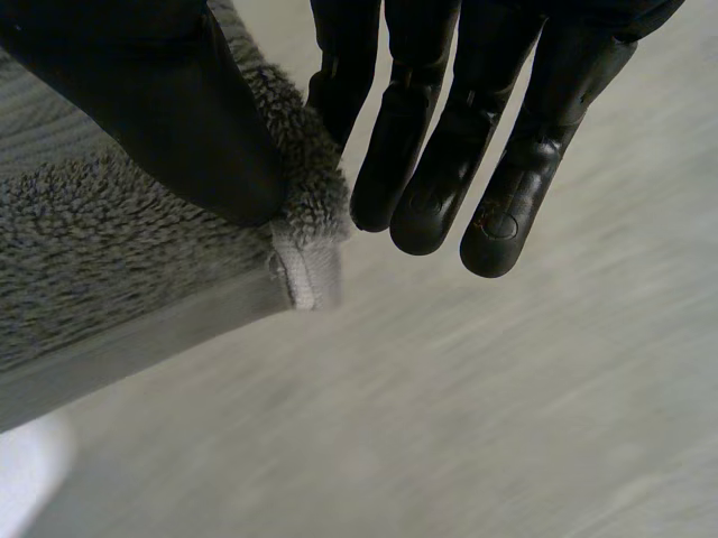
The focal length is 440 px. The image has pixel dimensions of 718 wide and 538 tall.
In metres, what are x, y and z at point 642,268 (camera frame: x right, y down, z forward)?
(0.405, 0.004, 0.618)

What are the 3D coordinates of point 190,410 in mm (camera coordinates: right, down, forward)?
(-246, 217, 656)

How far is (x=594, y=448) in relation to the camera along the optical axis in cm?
69.5

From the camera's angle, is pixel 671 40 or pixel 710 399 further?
pixel 710 399

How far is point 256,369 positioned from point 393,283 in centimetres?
23.5

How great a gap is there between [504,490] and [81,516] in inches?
26.85

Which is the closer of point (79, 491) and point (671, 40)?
point (671, 40)

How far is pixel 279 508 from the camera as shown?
2.323 ft

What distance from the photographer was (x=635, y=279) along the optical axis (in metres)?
0.623

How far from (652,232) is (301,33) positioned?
0.535m

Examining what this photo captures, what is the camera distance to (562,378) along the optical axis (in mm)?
660

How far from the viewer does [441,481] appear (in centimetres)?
70.3

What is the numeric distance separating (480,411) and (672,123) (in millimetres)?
475

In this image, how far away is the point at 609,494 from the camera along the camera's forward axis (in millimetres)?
720

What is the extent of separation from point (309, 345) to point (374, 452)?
8.11 inches

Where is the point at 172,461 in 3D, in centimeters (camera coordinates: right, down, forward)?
(-28.3, 30.3, 67.9)

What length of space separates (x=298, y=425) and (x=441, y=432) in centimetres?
21.9

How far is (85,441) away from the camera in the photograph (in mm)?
665

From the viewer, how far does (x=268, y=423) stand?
2.184ft

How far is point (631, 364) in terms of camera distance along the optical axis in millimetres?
657
